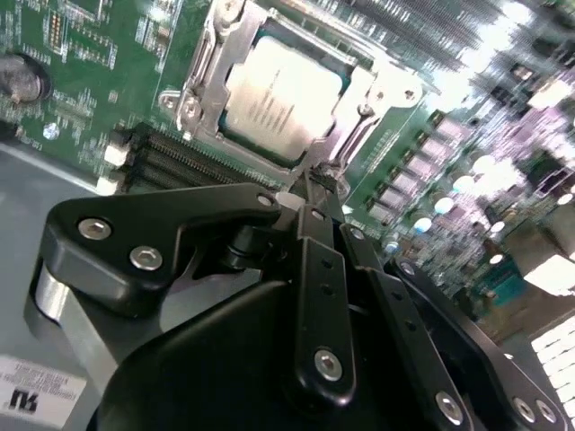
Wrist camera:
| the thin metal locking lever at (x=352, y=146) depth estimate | 16 centimeters |
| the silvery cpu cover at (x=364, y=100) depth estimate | 15 centimeters |
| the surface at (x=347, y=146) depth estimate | 16 centimeters |
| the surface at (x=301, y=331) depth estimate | 7 centimeters |
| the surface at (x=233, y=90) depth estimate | 15 centimeters |
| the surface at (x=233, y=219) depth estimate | 10 centimeters |
